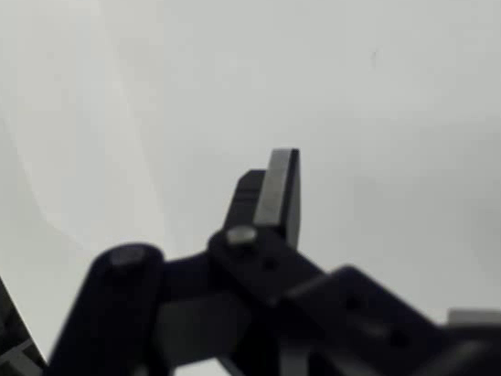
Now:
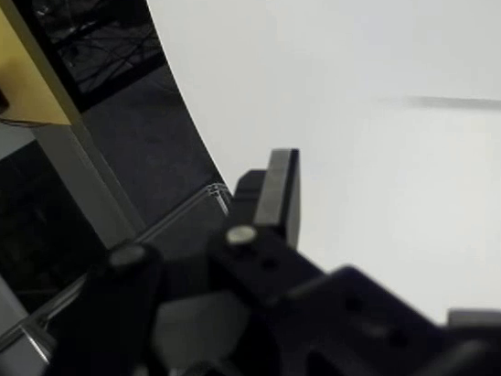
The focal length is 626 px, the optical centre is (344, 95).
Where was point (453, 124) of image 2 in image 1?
hidden
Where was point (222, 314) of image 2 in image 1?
on the gripper
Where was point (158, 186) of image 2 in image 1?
hidden
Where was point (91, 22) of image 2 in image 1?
out of view
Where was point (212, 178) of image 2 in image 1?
hidden
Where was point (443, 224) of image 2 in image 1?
hidden
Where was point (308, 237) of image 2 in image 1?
[44, 306]
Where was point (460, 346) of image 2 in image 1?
on the gripper
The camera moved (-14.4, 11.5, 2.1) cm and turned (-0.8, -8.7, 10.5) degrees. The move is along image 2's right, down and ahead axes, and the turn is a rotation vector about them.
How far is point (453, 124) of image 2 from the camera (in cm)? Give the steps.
Match in image 1: hidden, so can't triangulate
Depth ≈ 49.0 cm
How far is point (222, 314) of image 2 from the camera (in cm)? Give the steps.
Match in image 1: it moves with the camera, so can't triangulate
Depth ≈ 11.0 cm
